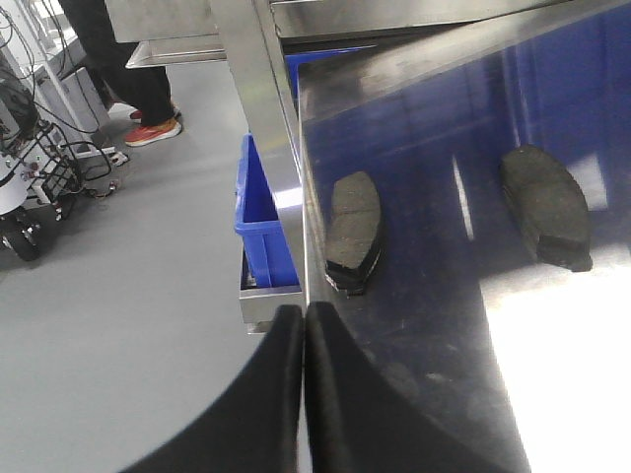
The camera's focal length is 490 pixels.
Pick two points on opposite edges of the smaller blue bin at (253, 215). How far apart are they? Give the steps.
Real size ≈ 25.8 cm
Edges: (238, 166), (276, 286)
Apparent size = √((276 - 238)² + (286 - 166)²) = 126 px
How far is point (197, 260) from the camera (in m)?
1.607
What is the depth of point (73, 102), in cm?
226.0
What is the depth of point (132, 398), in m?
1.223
